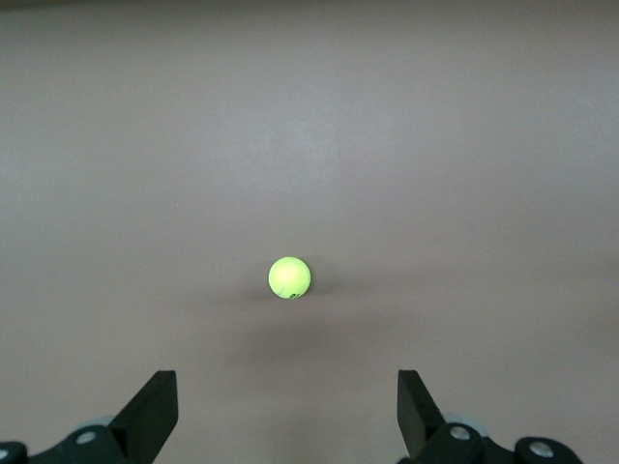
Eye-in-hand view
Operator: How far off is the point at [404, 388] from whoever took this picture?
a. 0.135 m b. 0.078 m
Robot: a. 0.135 m
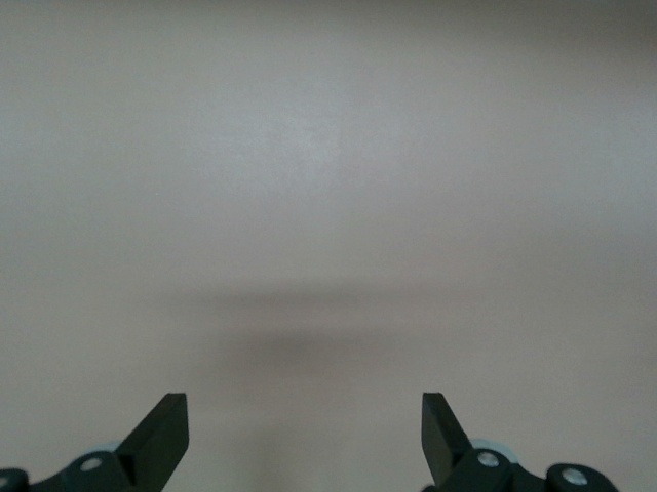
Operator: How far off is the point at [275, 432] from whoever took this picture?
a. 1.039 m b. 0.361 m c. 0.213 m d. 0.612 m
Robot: d. 0.612 m
